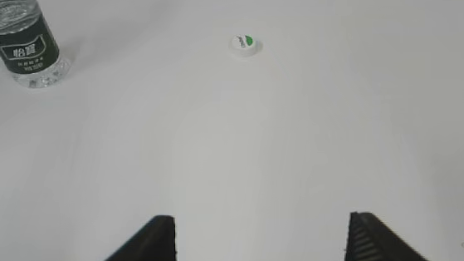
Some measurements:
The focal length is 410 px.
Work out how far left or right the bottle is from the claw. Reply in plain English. 22.9 centimetres left, more or less.
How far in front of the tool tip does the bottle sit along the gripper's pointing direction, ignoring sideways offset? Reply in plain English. The bottle is 32.6 centimetres ahead.
